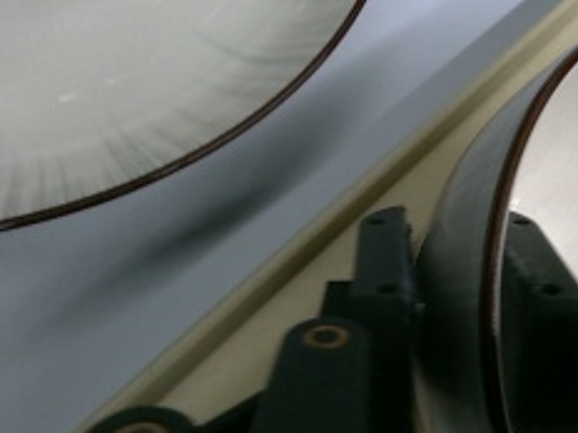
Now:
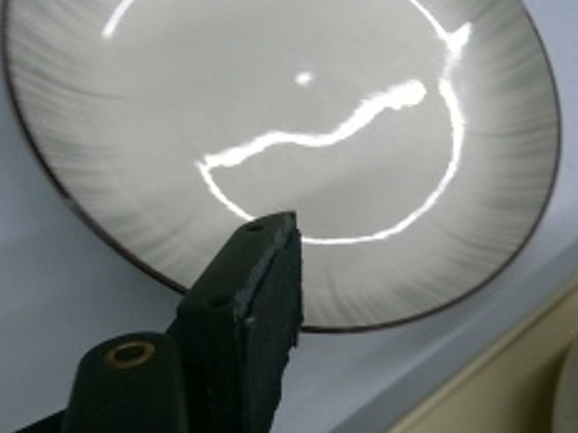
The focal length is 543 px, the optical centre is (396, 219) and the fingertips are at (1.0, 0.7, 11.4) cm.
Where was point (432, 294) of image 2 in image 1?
[175, 147]
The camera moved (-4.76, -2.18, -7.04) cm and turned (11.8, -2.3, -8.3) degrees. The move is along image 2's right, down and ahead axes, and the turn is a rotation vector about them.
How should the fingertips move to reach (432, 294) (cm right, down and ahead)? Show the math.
Same point in image 1: (175, 147)
Lens distortion: small
Corrected for the turn = (175, 147) rotated by (-11.8, 2.3, 8.3) degrees = (207, 230)
Parallax in x = 207 − 432 = -225 px
Pixels from centre = 207 − 396 = -189 px
Depth = (focal length × move right − pixels from centre × move ahead) ÷ parallax = (543 × (-4.76) − (-189) × (-7.04)) ÷ (-225) = (-2584.68 − 1330.56) ÷ (-225) = -3915.24 ÷ (-225) = 17.4 cm
Right of the camera = (x − centre x) × depth ÷ focal length = (432 − 396) × 17.4 ÷ 543 = 1.2 cm
Down from the camera = (y − centre y) × depth ÷ focal length = (294 − 219) × 17.4 ÷ 543 = 2.4 cm
Offset = (right, down, depth) − fingertips = (1.2, 2.4, 17.4) − (1.0, 0.7, 11.4) = (0.2, 1.7, 6.0) cm
Would the fingertips close on that exact spot? no
